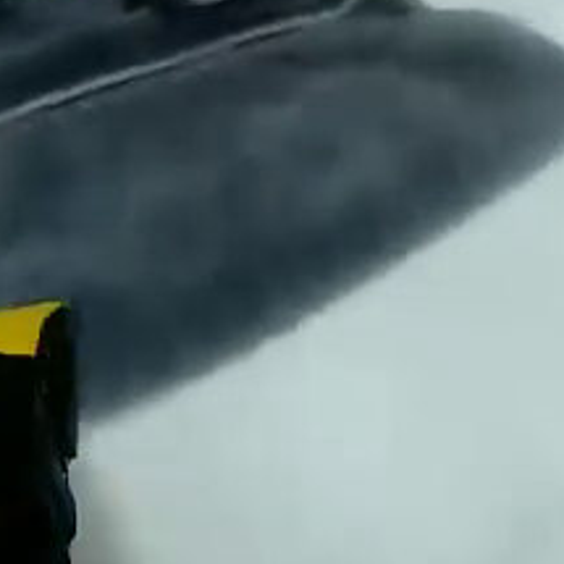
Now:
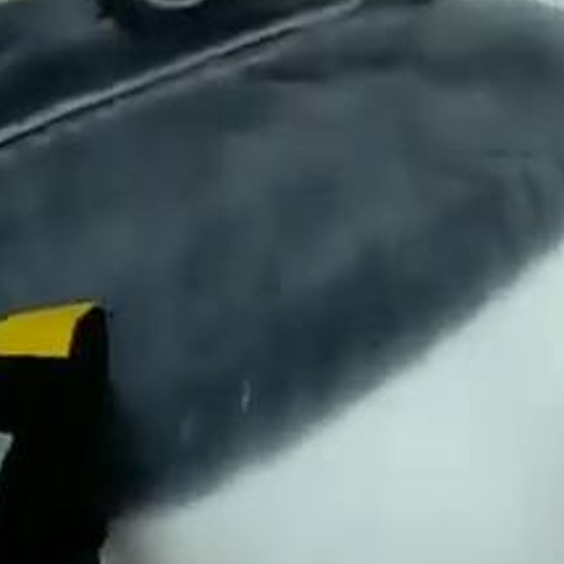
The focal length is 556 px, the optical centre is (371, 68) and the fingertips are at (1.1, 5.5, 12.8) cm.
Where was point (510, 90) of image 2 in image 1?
[467, 84]
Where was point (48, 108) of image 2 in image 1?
[93, 78]
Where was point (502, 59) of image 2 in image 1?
[463, 59]
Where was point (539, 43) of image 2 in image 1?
[492, 48]
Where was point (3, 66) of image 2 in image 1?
[46, 42]
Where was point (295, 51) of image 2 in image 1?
[296, 45]
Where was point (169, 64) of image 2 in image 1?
[196, 48]
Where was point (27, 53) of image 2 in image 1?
[68, 32]
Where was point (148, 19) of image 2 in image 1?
[178, 11]
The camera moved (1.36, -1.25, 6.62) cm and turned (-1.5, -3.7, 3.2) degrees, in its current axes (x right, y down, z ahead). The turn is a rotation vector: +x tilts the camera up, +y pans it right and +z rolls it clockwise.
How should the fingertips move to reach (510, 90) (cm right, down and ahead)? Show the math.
Same point in image 1: (467, 84)
Lens distortion: small
Corrected for the turn = (467, 84) rotated by (1.5, 3.7, -3.2) degrees = (505, 63)
Shift in y = 63 - 90 = -27 px
Pixels from centre = 63 - 68 = -5 px
Depth = (focal length * move down - pixels from centre * move ahead) / shift = (556 * (-1.25) - (-5) * 6.62) / (-27) = (-695 - (-33.1)) / (-27) = -661.9 / (-27) = 24.5 cm
Right of the camera = (x - centre x) * depth / focal length = (510 - 371) * 24.5 / 556 = 6.1 cm
Down from the camera = (y - centre y) * depth / focal length = (90 - 68) * 24.5 / 556 = 1.0 cm
Offset = (right, down, depth) - fingertips = (6.1, 1.0, 24.5) - (1.1, 5.5, 12.8) = (5.0, -4.5, 11.7) cm
Would the fingertips close on that exact spot? no
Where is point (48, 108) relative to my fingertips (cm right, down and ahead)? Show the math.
Same point in image 1: (93, 78)
Lens distortion: too large to triangulate
Depth ≈ 23.1 cm
Right of the camera ≈ -15.3 cm
Down from the camera ≈ 1.9 cm
Offset = (right, down, depth) - fingertips = (-15.3, 1.9, 23.1) - (1.1, 5.5, 12.8) = (-16.4, -3.6, 10.3) cm
Would the fingertips close on that exact spot? no
